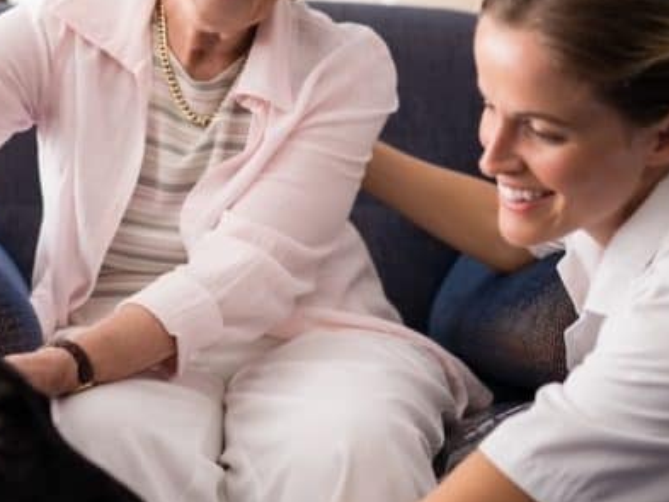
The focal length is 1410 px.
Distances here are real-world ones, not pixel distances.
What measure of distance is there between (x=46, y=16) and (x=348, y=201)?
47 centimetres

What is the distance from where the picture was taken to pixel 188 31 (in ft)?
6.25

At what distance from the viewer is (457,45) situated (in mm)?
2470

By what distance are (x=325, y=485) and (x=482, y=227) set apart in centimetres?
65

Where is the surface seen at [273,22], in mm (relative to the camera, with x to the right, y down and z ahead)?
(-83, -309, 1902)

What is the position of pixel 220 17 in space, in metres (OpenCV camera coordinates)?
(-0.15, -0.30, 1.84)

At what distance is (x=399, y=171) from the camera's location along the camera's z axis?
202 cm

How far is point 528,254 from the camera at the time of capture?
2.07m

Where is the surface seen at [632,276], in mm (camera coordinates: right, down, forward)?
(280, 24, 1323)

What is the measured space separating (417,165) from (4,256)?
2.02 feet

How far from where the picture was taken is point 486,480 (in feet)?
3.94

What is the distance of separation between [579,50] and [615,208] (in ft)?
0.60

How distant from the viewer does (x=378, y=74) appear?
1.94 m

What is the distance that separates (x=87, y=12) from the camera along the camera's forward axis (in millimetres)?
1874

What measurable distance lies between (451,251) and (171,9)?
0.72 meters

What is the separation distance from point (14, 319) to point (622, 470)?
794 mm

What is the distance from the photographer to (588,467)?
47.0 inches

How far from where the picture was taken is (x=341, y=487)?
1479mm
